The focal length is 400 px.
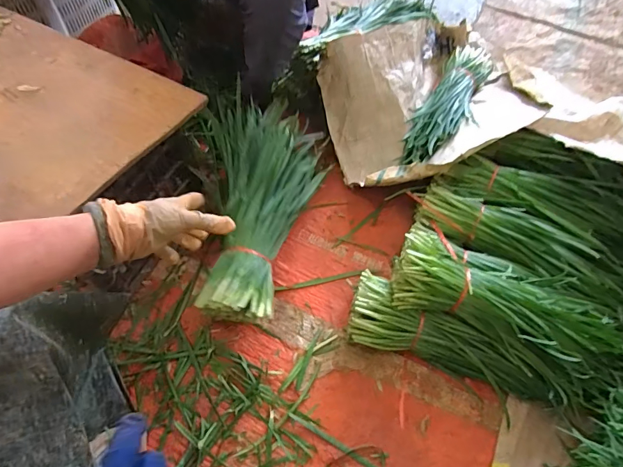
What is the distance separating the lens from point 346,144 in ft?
3.04

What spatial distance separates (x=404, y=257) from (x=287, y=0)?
45.2 cm

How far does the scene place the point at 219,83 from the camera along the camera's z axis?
1.10 meters

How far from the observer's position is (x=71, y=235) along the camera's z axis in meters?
0.36

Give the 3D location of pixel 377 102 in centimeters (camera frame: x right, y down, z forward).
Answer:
(15.0, -29.8, 89.9)

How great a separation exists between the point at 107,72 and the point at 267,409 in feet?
2.13

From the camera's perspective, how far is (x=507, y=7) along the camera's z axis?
136.9 cm

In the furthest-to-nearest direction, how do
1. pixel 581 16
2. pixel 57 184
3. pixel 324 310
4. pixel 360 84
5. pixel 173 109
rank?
pixel 581 16 → pixel 360 84 → pixel 324 310 → pixel 173 109 → pixel 57 184

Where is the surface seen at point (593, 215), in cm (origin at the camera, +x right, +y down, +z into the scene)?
(57.8, -3.6, 81.3)

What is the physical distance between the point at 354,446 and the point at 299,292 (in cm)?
28.8

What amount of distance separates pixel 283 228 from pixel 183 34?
1.760 feet

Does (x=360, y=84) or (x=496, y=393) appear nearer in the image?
(x=496, y=393)

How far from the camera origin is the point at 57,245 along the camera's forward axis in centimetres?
35.0

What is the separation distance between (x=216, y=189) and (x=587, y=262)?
2.526 ft

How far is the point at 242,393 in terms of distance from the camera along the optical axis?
2.251 ft

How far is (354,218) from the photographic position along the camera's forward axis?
2.921 feet

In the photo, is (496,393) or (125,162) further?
(496,393)

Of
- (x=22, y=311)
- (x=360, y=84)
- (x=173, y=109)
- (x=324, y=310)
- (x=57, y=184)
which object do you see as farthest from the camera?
(x=360, y=84)

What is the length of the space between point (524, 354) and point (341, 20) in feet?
3.13

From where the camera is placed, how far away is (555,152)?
0.87 meters

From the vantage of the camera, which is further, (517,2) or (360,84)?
(517,2)

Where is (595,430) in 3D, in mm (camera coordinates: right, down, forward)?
(465, 323, 651)

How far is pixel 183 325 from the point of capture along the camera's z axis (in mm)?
754
